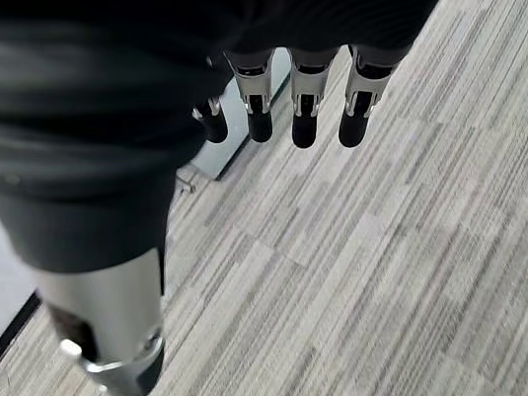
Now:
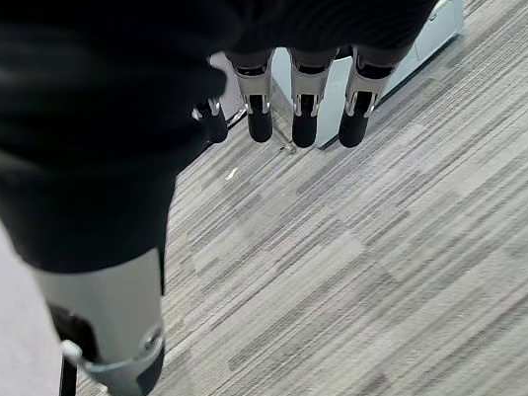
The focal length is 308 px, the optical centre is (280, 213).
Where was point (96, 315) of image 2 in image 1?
on the gripper
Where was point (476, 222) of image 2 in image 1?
[345, 199]
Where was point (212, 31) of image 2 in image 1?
on the gripper
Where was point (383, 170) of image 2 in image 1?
[269, 181]
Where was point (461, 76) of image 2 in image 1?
hidden
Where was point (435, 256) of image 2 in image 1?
[325, 235]
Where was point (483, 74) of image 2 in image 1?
hidden
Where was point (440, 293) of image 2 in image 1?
[336, 263]
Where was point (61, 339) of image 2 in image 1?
on the gripper
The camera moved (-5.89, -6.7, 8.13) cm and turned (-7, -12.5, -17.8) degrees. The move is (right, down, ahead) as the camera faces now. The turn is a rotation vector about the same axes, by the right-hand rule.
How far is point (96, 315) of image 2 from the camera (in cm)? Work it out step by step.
Same point in image 1: it moves with the camera, so can't triangulate
Depth by eye ≈ 6.5 cm
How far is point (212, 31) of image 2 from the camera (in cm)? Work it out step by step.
Same point in image 1: it moves with the camera, so can't triangulate
Depth by eye ≈ 5.8 cm
